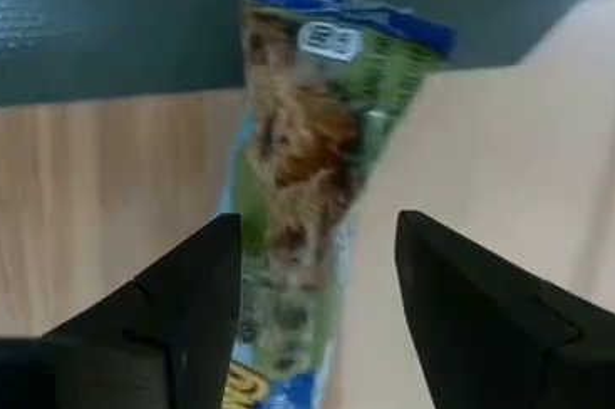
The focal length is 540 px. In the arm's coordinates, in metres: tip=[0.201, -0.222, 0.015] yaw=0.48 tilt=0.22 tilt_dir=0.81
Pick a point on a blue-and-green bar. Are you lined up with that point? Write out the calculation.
Blue-and-green bar: pixel (312, 156)
Spot straight below the gripper: (319, 231)
Gap right in the picture: about -0.002 m
Gap up in the picture: about 0.017 m
Picture right, in the arm's axes = (cos(yaw), sin(yaw)) = (cos(0.48), sin(0.48)) = (0.887, 0.462)
Picture up, in the arm's axes = (-sin(yaw), cos(yaw)) = (-0.462, 0.887)
Move = gap right * picture right + gap up * picture up = -0.002 * (0.887, 0.462) + 0.017 * (-0.462, 0.887) = (-0.010, 0.014) m
Goal = tip + move = (0.201, -0.222) + (-0.010, 0.014) = (0.191, -0.208) m
Length of the move = sqrt((-0.010)^2 + 0.014^2) = 0.017 m
Lined up (within 0.02 m)? 0.017 < 0.02, so yes
